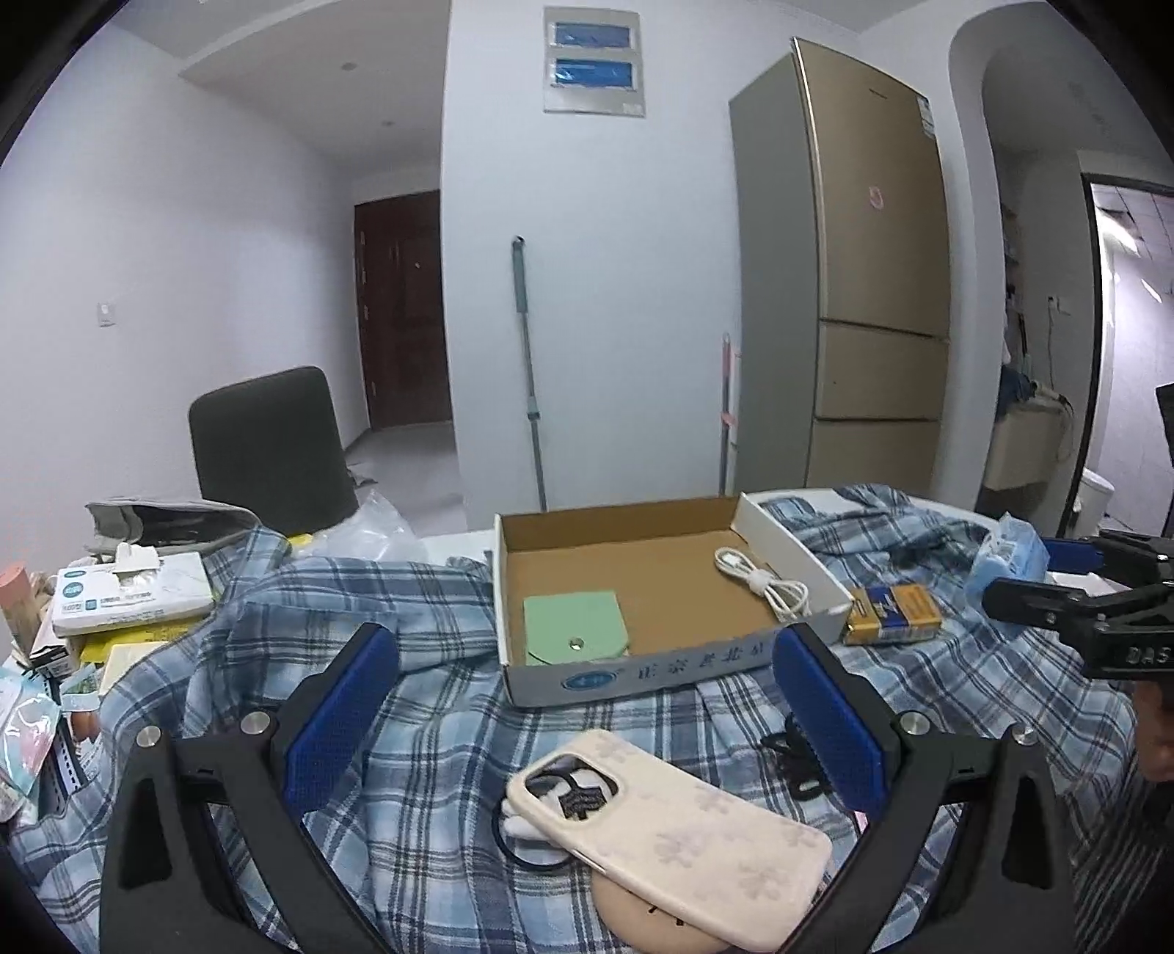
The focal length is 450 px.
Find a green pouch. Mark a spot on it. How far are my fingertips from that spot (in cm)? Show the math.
Where the fingertips would meet: pixel (585, 612), depth ≈ 13.1 cm
Green pouch: pixel (577, 628), depth ≈ 30.7 cm
Ahead = object depth - fingertip depth = 30.7 - 13.1 = 17.6 cm
Right of the fingertips ≈ -0.7 cm
Down from the fingertips ≈ 5.9 cm
Distance = √(ahead² + right² + down²) = √(17.6² + (-0.7)² + 5.9²) = 18.6 cm
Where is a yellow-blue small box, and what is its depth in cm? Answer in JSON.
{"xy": [892, 613], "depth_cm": 27.8}
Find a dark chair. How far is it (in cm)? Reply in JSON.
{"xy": [272, 448], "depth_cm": 79.6}
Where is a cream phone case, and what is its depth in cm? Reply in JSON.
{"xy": [668, 830], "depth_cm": 15.3}
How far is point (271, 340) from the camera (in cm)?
205.5
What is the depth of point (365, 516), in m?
0.405
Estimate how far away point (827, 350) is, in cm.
94.3
